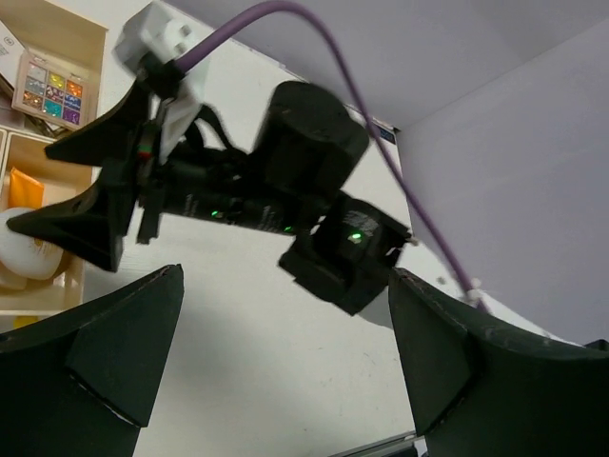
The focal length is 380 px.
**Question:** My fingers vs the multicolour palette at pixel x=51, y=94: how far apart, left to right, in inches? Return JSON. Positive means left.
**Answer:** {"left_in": 10.7}

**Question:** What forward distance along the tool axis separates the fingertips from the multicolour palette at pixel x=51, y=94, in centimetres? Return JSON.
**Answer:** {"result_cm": 29.7}

